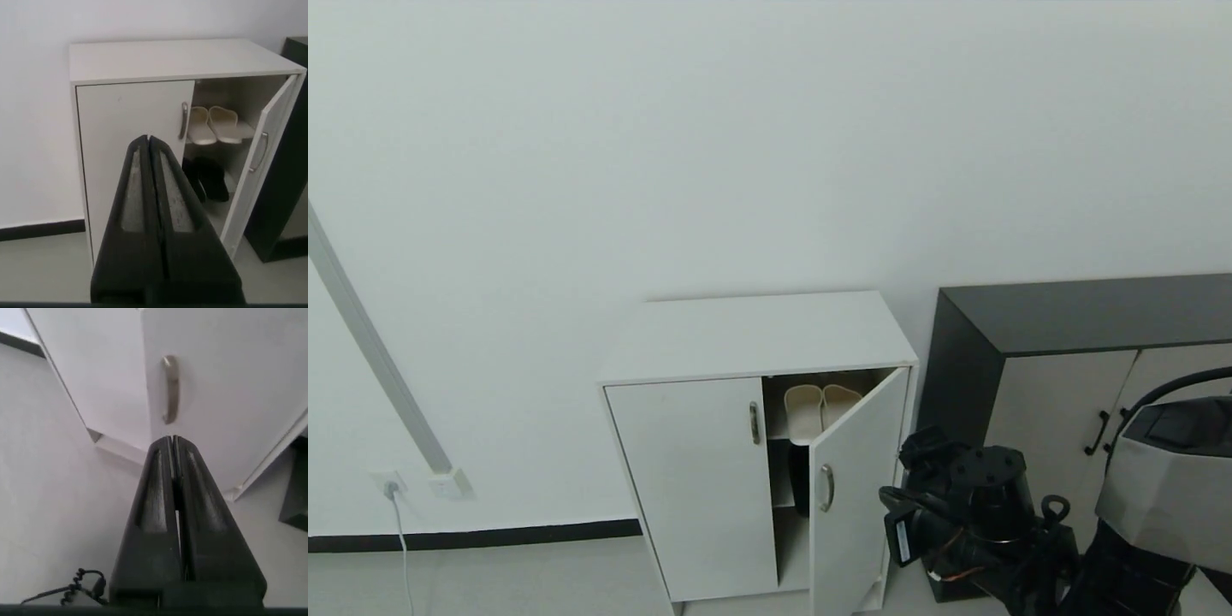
How far does point (35, 184) sit from the cabinet at pixel (135, 128)? 51.8 cm.
Depth check: which is nearer the camera, the beige slippers at pixel (219, 125) or the cabinet at pixel (135, 128)? The cabinet.
How far from the camera would you say point (74, 196) is? 98.5 cm.
How much distance separates the camera from point (10, 132)? 79.0 cm.
Now determine: point (306, 290) or point (94, 142), which is farther from the camera? Point (306, 290).
Tell which is farther away: point (35, 184) or point (109, 34). Point (35, 184).
